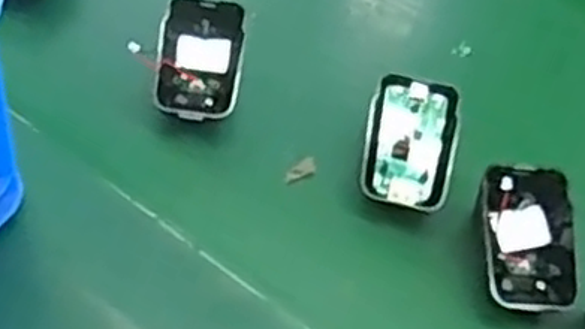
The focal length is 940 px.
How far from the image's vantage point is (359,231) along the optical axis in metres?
0.485

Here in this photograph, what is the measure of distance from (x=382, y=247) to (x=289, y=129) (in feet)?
0.270

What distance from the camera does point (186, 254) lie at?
0.446m

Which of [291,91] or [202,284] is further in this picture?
[291,91]

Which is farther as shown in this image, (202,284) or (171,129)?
(171,129)

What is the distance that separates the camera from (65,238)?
16.95 inches

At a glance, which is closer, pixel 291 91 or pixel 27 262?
pixel 27 262

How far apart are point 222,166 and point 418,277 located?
0.114 m

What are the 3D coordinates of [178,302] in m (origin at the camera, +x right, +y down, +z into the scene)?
(-0.052, 0.063, 0.429)

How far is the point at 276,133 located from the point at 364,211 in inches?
2.53

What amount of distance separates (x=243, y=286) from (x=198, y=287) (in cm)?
2.2

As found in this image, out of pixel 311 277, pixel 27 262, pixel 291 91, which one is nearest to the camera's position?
pixel 27 262

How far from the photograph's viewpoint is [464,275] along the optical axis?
0.482 m

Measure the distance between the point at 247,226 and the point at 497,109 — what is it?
628 millimetres

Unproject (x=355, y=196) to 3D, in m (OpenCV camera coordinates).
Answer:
(0.032, 0.017, 0.495)

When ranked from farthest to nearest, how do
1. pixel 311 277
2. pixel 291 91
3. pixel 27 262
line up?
pixel 291 91
pixel 311 277
pixel 27 262

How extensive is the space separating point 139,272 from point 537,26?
2.195 feet

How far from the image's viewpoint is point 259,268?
45.6cm

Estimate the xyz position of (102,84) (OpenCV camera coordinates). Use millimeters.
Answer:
(-105, -44, 512)

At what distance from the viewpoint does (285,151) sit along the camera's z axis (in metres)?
0.504

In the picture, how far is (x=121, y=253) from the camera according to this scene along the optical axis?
17.13 inches

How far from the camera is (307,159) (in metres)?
0.503

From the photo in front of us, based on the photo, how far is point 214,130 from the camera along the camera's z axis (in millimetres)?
504
